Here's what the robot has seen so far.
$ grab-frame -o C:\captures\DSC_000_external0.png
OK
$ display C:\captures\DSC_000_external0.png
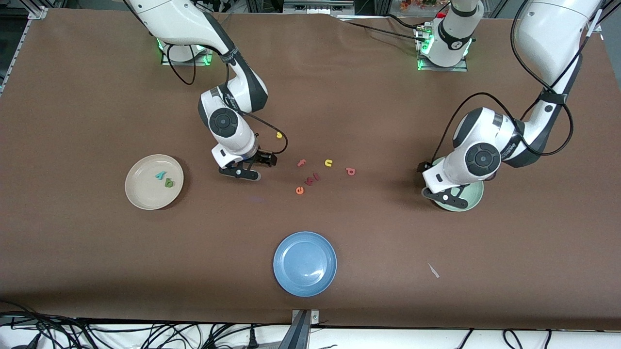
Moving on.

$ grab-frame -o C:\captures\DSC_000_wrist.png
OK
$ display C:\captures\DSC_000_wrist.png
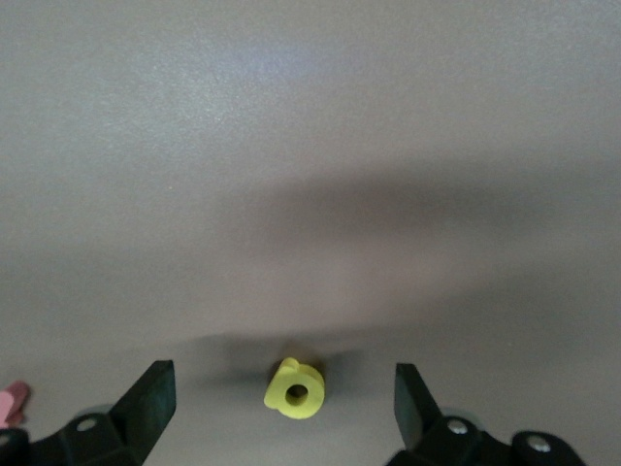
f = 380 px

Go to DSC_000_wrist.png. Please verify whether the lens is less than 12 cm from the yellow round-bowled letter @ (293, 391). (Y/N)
N
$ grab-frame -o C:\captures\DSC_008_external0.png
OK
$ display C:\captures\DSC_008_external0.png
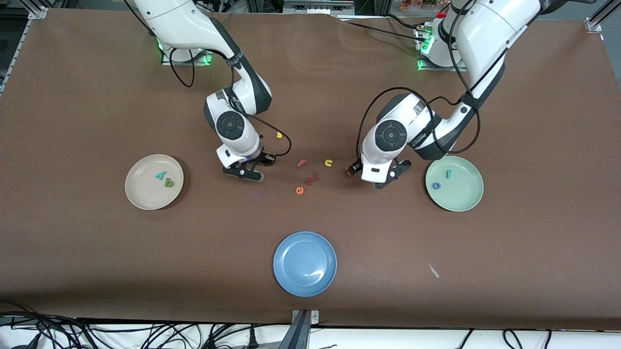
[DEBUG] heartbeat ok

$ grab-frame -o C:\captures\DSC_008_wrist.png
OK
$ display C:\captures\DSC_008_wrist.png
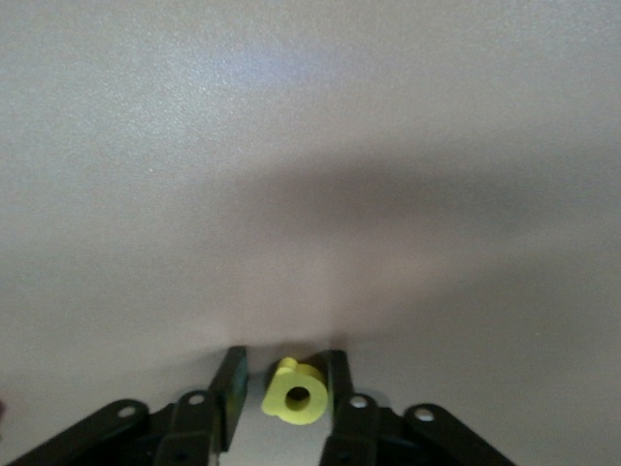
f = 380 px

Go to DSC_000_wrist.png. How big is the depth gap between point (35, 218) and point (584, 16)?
2.8 cm
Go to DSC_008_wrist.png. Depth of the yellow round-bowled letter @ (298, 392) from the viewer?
15.8 cm
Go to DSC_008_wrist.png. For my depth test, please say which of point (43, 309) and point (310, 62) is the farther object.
point (43, 309)
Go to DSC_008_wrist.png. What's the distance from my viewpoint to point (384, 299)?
15.1 cm
